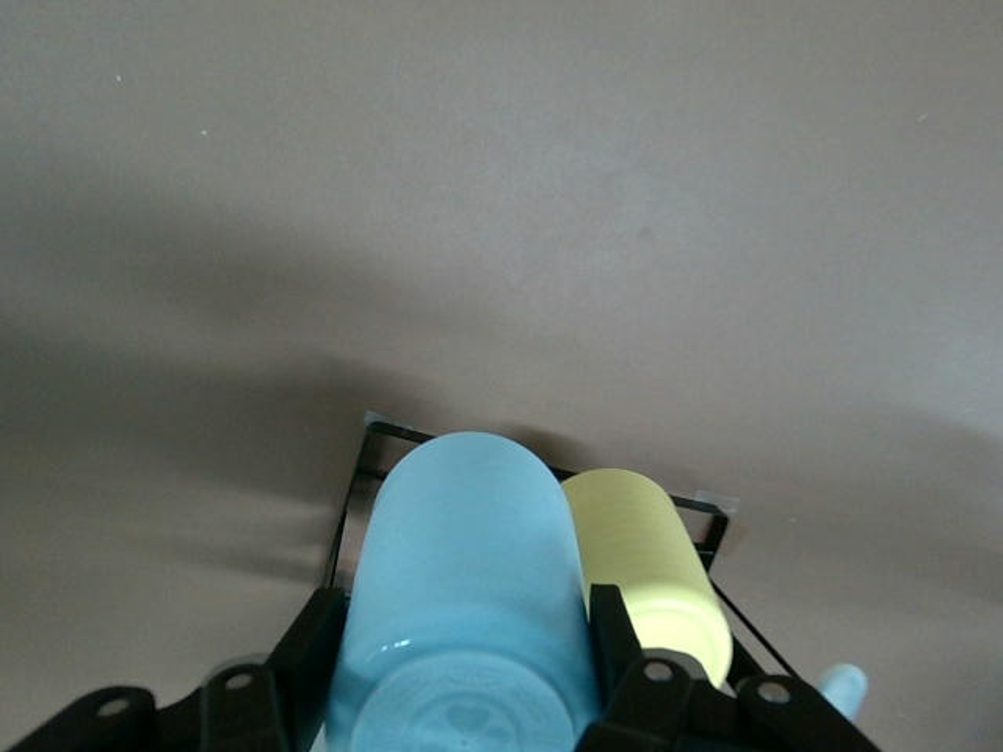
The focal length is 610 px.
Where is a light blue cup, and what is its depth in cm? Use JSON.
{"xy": [464, 657], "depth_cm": 11.6}
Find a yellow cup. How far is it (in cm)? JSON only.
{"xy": [635, 544], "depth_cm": 23.7}
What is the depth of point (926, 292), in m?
0.378
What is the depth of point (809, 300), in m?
0.365
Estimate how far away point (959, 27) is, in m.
0.336
